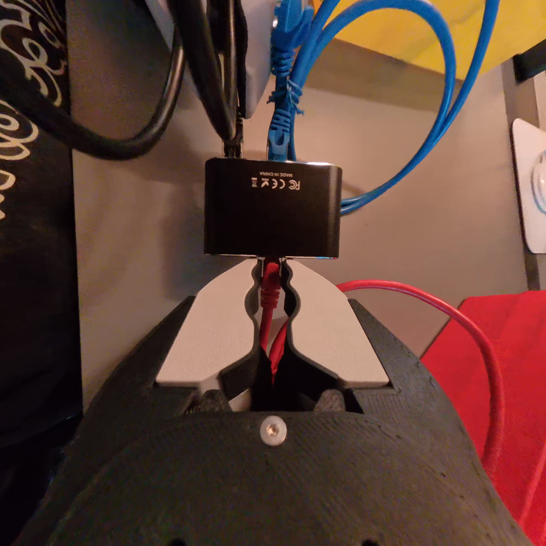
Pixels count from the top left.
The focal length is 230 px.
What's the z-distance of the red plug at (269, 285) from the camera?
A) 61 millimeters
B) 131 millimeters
B
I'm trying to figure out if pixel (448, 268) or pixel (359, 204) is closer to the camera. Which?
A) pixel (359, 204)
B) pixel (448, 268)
A
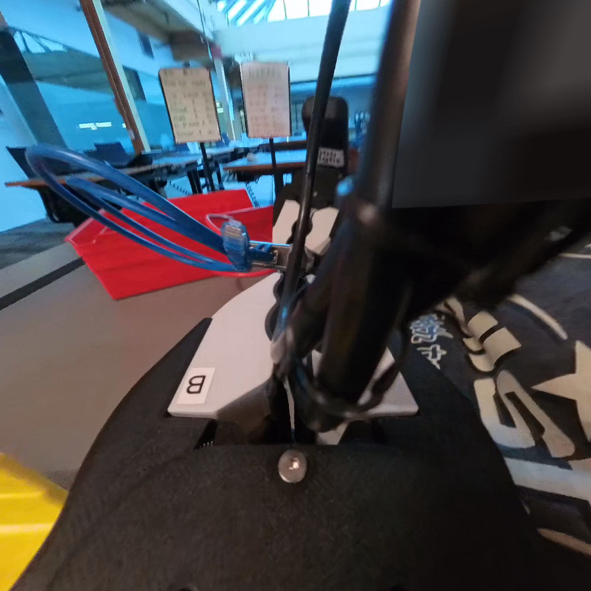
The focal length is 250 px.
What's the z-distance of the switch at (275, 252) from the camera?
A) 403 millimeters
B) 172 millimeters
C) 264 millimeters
B
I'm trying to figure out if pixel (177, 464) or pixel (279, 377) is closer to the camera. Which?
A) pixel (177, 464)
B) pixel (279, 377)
A
